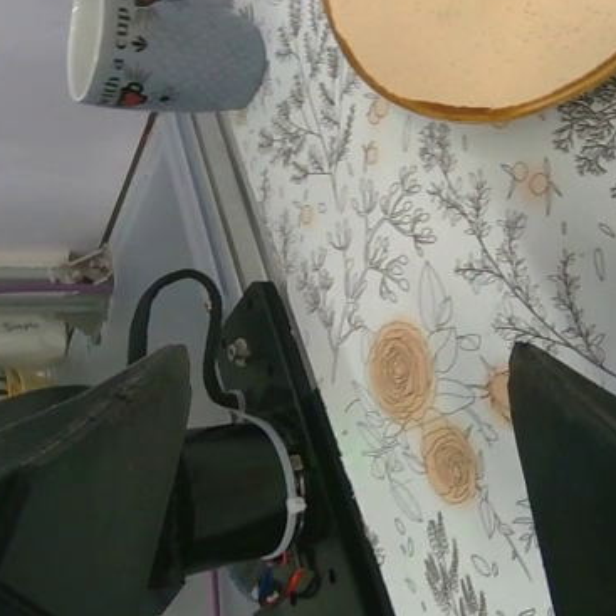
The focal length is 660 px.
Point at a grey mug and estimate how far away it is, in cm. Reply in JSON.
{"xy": [161, 34], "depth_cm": 31.0}
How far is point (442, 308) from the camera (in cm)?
23.8
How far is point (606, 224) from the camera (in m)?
0.18
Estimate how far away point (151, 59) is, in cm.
31.2
